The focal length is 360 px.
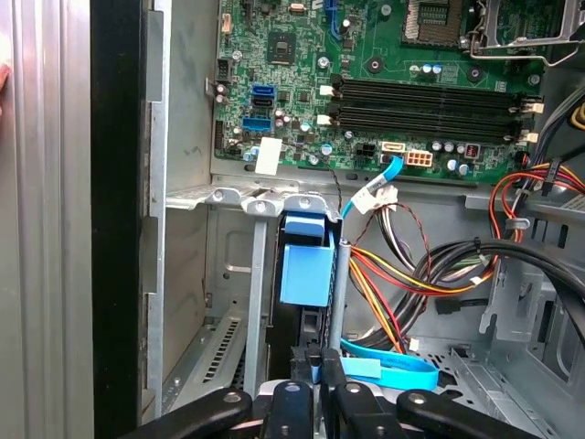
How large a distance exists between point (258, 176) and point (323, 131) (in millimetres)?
63

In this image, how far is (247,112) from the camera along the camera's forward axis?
0.280m

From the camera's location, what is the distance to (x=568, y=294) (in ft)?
0.681

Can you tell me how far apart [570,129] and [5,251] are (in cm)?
49.5

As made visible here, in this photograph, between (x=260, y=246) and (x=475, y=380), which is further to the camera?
(x=475, y=380)

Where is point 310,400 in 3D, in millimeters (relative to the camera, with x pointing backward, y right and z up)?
(-103, 5, -50)

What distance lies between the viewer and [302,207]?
149 mm

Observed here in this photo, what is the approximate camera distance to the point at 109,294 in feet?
0.468

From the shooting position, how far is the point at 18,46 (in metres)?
0.299

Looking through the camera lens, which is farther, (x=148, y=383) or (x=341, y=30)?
(x=341, y=30)

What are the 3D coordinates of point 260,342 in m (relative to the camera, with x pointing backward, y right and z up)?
(-0.170, -0.015, -0.055)

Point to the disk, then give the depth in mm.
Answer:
(306, 271), 154 mm

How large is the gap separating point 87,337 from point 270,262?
0.273 metres

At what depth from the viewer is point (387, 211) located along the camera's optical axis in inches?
11.09

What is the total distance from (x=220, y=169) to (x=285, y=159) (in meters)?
0.055

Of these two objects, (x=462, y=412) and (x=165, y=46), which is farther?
(x=165, y=46)

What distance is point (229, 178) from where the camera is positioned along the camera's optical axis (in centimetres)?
30.0

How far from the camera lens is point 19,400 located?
13.96 inches
